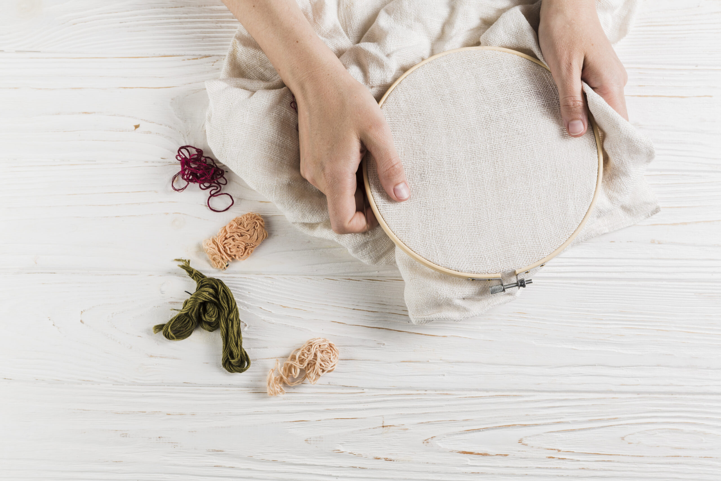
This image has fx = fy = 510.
**Question:** Measure the width of the cream colored thread bundle at column 305, row 363 from the image.
**Answer:** 3.4 centimeters

**Question:** Measure the width of the olive green thread skein at column 209, row 318 from the image.
**Answer:** 6.6 centimeters

**Question:** Measure the width of the wooden embroidery hoop ring from the image.
**Answer:** 17.6 centimeters

**Question:** Measure the width of the dark red embroidery thread from the image.
**Answer:** 4.6 centimeters

**Question:** The length of the olive green thread skein at column 209, row 318 is what?
**Answer:** 11.7 centimeters

**Question:** How long is the dark red embroidery thread, as best you can tell?
**Answer:** 7.3 centimeters

**Question:** please estimate depth for the dark red embroidery thread
**Answer:** 47.3 centimeters

